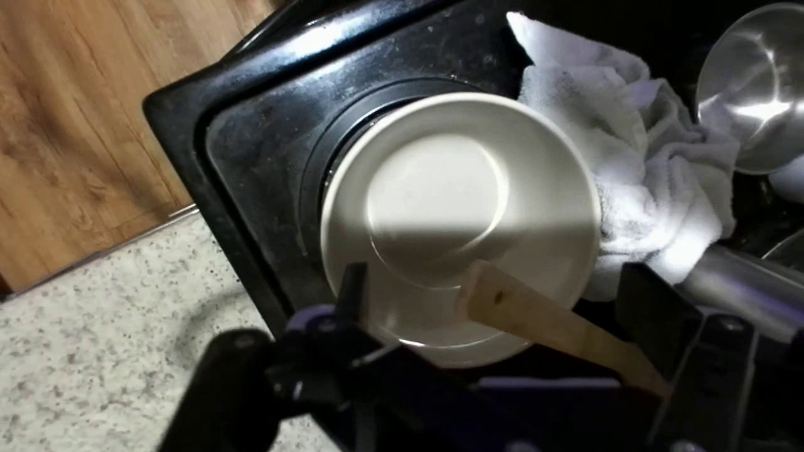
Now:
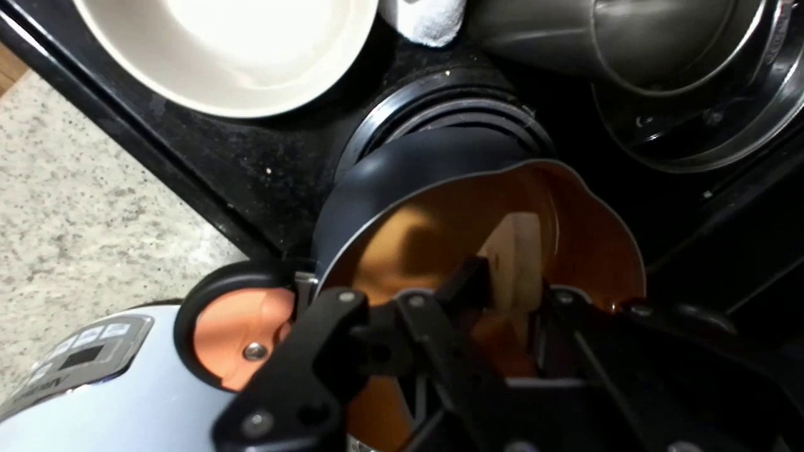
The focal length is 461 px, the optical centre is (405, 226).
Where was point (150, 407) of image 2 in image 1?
out of view
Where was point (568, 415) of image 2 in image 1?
on the gripper
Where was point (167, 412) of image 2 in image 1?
out of view
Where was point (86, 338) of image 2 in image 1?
out of view
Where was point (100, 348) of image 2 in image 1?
out of view
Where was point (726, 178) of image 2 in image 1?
out of view
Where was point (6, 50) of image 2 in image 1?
[186, 201]
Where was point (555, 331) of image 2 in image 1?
on the gripper
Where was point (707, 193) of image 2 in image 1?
out of view
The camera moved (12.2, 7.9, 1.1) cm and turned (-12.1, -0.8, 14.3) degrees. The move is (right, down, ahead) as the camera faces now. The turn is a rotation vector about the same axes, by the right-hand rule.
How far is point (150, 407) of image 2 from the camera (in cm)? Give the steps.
Same point in image 1: out of view, so can't triangulate
Depth ≈ 30.6 cm
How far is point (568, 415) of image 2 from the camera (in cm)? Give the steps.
Same point in image 1: it moves with the camera, so can't triangulate
Depth ≈ 8.7 cm
